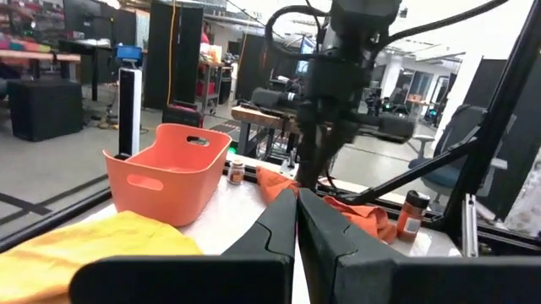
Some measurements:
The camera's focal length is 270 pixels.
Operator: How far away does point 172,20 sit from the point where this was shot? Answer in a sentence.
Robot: It's 376 cm away.
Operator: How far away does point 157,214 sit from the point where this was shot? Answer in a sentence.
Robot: It's 47 cm away.
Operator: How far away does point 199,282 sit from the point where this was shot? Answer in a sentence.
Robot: It's 3 cm away.
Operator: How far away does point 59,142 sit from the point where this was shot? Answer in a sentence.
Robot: It's 288 cm away.
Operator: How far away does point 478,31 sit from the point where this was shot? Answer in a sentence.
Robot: It's 365 cm away.
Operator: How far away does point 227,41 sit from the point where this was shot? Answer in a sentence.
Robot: It's 482 cm away.
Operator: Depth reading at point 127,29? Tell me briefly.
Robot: Roughly 431 cm.
